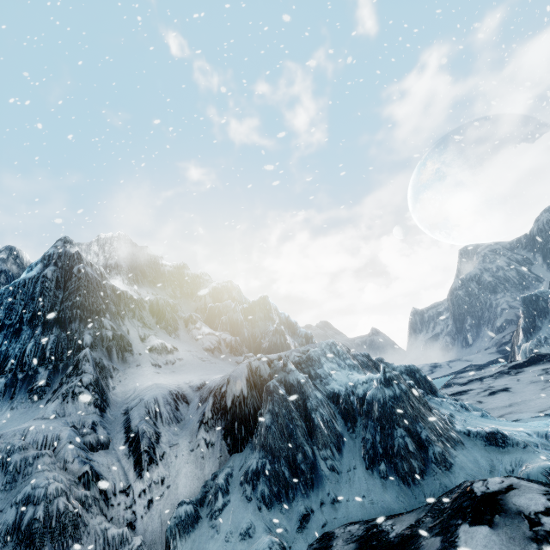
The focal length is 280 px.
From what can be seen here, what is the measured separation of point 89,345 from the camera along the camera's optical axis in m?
16.8

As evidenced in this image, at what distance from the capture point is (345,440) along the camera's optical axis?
341 inches

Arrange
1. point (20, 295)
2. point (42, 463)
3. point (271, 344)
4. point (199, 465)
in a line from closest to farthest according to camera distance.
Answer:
point (42, 463)
point (199, 465)
point (20, 295)
point (271, 344)

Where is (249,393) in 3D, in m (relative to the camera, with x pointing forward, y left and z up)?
(10.07, 0.93, -4.33)

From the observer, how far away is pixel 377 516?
6.41m

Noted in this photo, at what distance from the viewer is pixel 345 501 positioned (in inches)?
277

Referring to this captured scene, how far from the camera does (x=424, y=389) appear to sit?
39.3ft

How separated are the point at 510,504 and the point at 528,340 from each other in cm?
4026

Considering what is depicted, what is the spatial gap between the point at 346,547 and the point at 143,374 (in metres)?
14.5

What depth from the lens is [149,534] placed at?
7105mm

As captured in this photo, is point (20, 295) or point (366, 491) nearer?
point (366, 491)

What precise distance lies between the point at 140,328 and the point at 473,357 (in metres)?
60.1

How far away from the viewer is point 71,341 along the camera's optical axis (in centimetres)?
1670

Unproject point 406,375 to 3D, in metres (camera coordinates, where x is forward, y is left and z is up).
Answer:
(12.55, -5.98, -4.57)

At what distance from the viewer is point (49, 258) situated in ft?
68.4

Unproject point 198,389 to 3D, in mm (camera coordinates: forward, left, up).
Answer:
(13633, 3770, -5687)

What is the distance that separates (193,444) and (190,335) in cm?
1653

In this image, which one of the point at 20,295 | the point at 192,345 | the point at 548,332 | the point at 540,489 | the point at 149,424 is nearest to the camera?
the point at 540,489

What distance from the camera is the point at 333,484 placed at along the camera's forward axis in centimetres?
752

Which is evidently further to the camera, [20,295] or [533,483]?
[20,295]

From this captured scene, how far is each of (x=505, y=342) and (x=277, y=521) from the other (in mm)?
63421

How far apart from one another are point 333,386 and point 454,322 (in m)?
85.7

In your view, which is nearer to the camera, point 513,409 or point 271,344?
point 513,409
